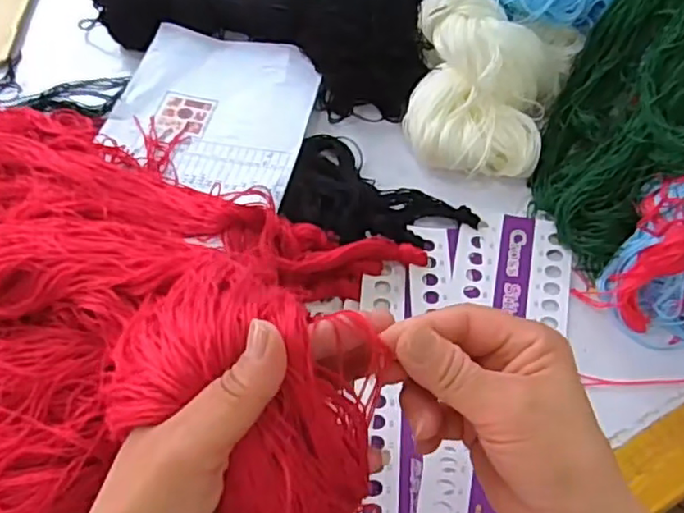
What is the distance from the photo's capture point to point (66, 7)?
1.946 ft

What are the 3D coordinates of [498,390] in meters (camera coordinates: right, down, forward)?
(0.060, 0.051, 0.230)

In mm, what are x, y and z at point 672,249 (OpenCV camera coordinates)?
(220, -4, 390)

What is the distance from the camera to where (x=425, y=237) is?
0.45 m

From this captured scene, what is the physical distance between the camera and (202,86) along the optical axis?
520 millimetres

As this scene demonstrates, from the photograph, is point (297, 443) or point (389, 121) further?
point (389, 121)

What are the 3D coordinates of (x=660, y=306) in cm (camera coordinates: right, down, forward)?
(22.3, 3.5, 41.1)

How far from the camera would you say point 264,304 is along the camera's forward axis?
0.25m

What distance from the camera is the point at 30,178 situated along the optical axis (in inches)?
18.32

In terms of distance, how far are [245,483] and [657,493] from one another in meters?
0.28

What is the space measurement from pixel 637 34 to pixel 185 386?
390 mm

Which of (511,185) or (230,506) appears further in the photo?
(511,185)

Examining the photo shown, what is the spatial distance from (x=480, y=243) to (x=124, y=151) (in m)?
0.27

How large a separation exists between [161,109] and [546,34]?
12.25 inches

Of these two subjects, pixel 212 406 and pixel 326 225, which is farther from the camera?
pixel 326 225

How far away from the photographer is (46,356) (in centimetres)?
36.7

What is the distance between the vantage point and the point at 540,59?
0.46 m

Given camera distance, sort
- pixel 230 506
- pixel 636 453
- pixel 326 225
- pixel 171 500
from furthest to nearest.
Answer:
pixel 326 225 > pixel 636 453 > pixel 230 506 > pixel 171 500

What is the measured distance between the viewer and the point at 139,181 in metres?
0.46

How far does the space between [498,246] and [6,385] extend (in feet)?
1.06

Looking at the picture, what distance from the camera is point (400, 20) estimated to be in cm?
49.2

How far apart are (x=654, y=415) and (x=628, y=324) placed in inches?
2.50

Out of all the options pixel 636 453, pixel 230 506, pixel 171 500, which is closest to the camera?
pixel 171 500
